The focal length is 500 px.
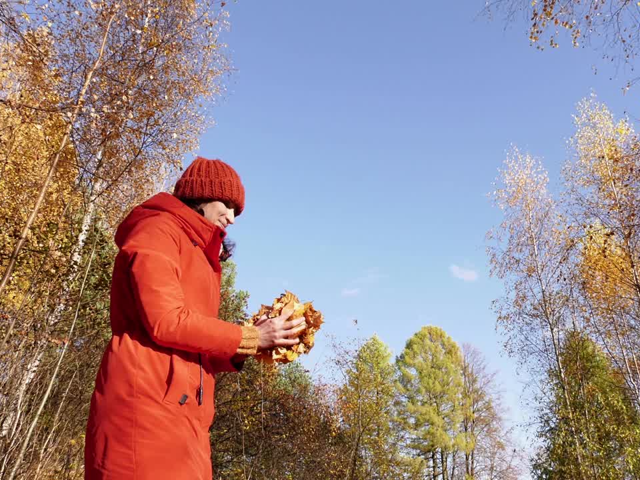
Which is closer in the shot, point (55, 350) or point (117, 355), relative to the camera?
point (117, 355)

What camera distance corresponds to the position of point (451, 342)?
2646 centimetres

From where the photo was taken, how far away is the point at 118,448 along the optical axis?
4.59ft

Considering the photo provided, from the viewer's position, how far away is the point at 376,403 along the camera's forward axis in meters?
20.2

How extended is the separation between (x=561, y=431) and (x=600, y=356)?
13346 mm

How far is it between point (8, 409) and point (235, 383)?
9692 mm

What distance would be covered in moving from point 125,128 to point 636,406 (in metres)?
24.8

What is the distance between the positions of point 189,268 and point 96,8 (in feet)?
30.0

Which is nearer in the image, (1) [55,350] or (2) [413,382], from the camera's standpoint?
(1) [55,350]

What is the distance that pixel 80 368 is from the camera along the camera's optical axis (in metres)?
6.97

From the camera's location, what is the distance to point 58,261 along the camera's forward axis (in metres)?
5.57

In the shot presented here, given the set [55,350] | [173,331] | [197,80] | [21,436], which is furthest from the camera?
[197,80]

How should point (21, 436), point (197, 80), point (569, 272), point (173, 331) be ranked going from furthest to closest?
point (569, 272), point (197, 80), point (21, 436), point (173, 331)

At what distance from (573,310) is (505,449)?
1248 cm

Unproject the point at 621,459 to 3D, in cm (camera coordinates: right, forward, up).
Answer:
(656, 1071, -476)

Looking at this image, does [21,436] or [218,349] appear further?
[21,436]

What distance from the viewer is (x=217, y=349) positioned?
154 cm

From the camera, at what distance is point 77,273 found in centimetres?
573

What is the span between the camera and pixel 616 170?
11823 millimetres

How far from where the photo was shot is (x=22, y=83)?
9815 millimetres

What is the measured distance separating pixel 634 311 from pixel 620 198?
15.1ft

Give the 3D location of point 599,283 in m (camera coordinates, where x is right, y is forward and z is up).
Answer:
(8.79, 15.50, -1.38)

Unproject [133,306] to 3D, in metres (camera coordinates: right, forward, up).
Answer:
(-0.57, 1.56, -0.20)
